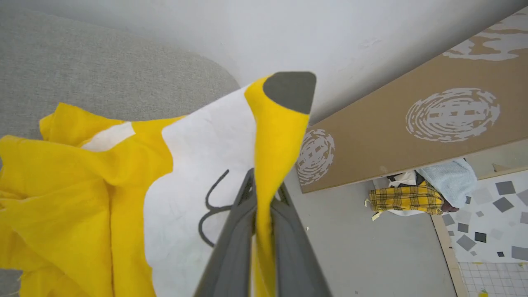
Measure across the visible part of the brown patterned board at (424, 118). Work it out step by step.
Physical size: about 22.4 cm
Opposite edges: (401, 76), (448, 159)
Size in the image = sqrt((448 - 401)^2 + (159 - 76)^2) = 95 px
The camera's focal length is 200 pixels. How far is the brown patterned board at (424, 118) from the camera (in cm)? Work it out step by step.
Depth = focal length * physical size / size in the image = 200 * 22.4 / 95 = 47.2 cm
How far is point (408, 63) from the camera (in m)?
0.543
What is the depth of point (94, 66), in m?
0.227
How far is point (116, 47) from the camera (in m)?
0.258
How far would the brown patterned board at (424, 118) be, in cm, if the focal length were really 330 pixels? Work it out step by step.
Depth = focal length * physical size / size in the image = 330 * 22.4 / 95 = 77.8 cm
